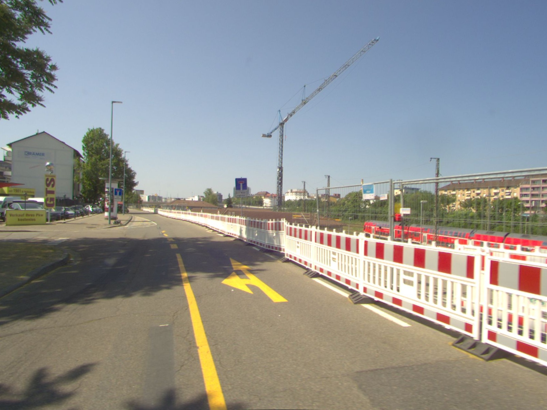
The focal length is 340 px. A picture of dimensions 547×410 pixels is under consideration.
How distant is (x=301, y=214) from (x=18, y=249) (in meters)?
61.7

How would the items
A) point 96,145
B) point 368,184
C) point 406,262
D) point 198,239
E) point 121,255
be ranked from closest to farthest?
point 406,262
point 368,184
point 121,255
point 198,239
point 96,145

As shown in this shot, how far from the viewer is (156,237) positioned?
16.9 m

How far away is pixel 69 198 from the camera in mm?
63903

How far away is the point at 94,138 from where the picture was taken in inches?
2814

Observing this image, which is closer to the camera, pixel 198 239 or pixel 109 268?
pixel 109 268

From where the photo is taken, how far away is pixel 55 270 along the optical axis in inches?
331

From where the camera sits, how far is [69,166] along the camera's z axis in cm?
6931

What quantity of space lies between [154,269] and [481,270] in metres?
7.05

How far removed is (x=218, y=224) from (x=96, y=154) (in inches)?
2392

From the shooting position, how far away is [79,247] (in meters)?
12.5

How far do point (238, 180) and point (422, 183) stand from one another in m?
12.4

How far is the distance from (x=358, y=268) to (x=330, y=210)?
65.8 inches

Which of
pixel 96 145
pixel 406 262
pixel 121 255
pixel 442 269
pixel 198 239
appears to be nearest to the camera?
pixel 442 269

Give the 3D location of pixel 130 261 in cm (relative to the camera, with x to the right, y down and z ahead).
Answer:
(-410, 155, 968)

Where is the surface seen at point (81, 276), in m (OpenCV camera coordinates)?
(-4.34, 1.56, 7.66)

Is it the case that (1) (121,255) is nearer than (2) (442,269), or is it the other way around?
(2) (442,269)

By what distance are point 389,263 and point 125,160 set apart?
77242 mm

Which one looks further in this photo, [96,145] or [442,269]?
[96,145]

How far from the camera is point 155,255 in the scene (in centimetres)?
1078

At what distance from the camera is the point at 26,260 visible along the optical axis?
28.5 feet

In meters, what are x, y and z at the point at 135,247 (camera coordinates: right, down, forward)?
(-5.15, 1.54, 12.58)

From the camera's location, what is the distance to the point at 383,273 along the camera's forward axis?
812 centimetres
